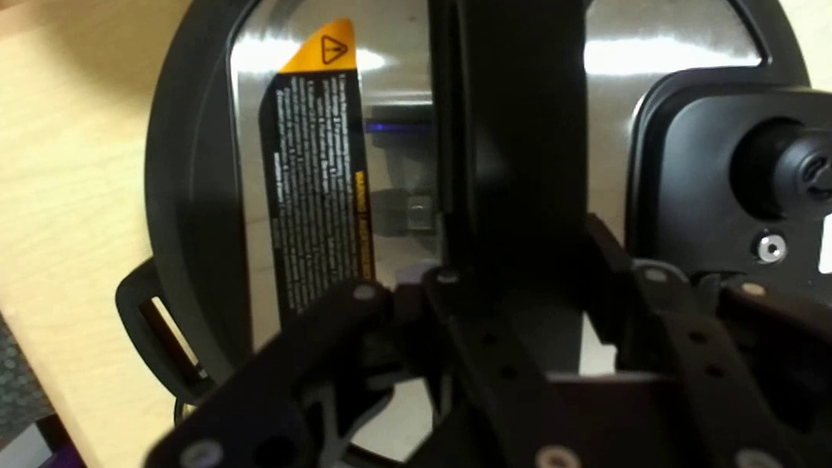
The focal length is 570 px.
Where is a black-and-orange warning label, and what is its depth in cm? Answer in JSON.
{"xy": [316, 190], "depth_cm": 18.6}
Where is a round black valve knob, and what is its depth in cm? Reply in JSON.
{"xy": [816, 176], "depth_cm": 16.8}
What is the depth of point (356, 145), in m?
0.183
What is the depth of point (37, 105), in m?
0.470
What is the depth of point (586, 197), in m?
0.147
